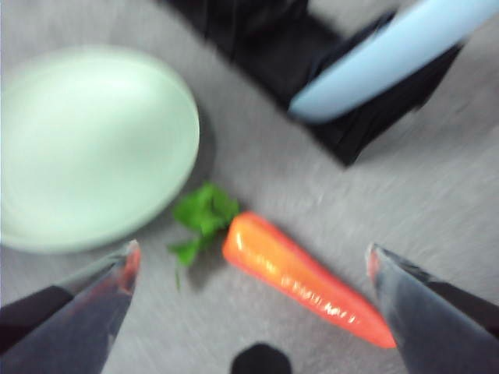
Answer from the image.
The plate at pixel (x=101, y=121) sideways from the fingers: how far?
Left 144 millimeters
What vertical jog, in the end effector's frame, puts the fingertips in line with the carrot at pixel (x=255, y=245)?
Down 54 millimeters
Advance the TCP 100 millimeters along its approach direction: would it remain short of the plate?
Yes
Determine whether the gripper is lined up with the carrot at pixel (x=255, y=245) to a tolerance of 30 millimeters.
No
